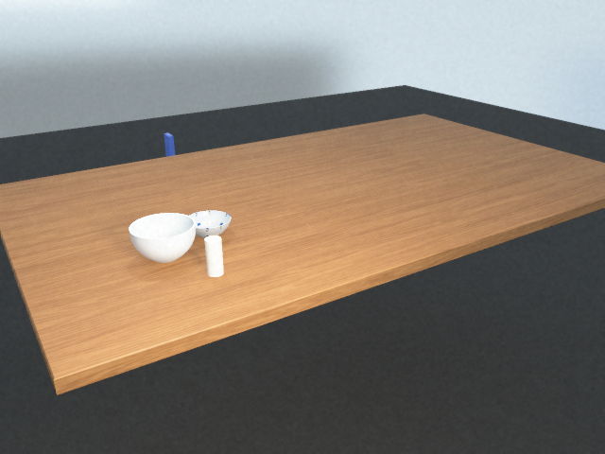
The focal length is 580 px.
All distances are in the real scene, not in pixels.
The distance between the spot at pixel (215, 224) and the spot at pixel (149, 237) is 6.2 inches.
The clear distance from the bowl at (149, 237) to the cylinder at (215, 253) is 2.0 inches.
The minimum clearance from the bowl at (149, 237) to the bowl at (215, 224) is 0.7 inches.
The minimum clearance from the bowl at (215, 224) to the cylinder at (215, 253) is 4.4 inches.
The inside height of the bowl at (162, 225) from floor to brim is 2.6 inches.
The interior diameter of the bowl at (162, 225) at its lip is 4.7 inches.
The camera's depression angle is 24°.
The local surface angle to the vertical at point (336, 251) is 90°.
